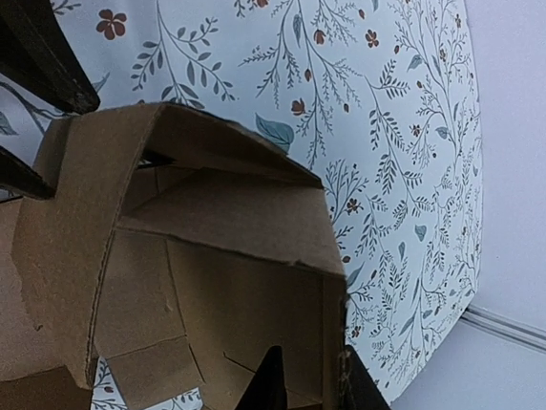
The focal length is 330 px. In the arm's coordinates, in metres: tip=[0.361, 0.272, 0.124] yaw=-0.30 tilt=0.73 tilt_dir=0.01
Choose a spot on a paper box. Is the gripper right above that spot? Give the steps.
Paper box: pixel (187, 265)
Where the gripper would land: (207, 274)
Offset right in the picture ≈ -0.008 m
Offset up in the picture ≈ 0.004 m
Picture right, in the arm's axes = (cos(yaw), sin(yaw)) = (cos(-0.30), sin(-0.30)) = (0.955, -0.296)
Picture up, in the arm's axes = (-sin(yaw), cos(yaw)) = (0.296, 0.955)
Move = offset right · picture right + offset up · picture up = -0.008 · (0.955, -0.296) + 0.004 · (0.296, 0.955) = (-0.006, 0.006) m
New position = tip + move = (0.361, 0.272) + (-0.006, 0.006) = (0.355, 0.278) m
Length of the move = √((-0.006)² + 0.006²) = 0.008 m
Lined up (within 0.02 m)? 0.008 < 0.02, so yes
